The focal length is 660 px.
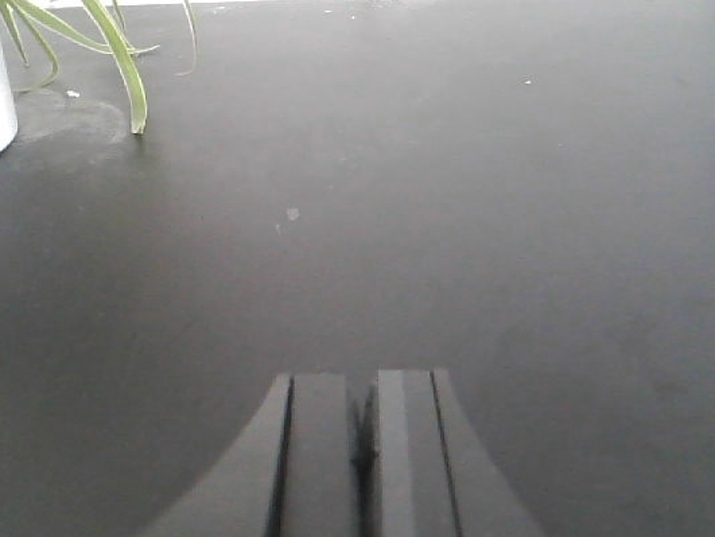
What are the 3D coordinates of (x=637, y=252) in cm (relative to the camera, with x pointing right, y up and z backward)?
(15.4, 0.9, -36.6)

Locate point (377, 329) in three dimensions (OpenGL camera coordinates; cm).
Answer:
(1.0, -3.0, -32.5)

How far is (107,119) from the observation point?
536 mm

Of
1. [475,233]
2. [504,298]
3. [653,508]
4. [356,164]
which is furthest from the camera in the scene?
[356,164]

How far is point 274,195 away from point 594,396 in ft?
0.774

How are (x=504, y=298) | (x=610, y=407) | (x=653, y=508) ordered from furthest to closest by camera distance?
(x=504, y=298) → (x=610, y=407) → (x=653, y=508)

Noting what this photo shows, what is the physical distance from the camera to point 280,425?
0.101 meters

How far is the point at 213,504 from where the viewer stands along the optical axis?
0.082 meters

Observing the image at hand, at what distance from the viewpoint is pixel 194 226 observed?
405 millimetres

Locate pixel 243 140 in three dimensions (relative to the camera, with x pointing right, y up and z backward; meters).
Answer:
(-0.086, 0.096, -0.497)

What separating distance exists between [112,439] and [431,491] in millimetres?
223

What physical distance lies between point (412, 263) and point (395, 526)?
0.288 meters

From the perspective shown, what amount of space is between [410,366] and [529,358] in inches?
2.18

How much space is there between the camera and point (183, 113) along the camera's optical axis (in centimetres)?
54.1

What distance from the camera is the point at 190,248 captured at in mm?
386

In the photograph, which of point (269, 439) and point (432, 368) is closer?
point (269, 439)

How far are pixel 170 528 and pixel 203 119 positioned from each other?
0.487m

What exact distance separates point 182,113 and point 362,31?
0.780 ft

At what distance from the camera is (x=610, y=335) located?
314 millimetres

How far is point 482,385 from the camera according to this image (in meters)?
0.292

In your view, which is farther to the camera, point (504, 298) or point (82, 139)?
point (82, 139)

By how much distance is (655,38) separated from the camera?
642 mm

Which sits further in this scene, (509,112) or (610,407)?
(509,112)
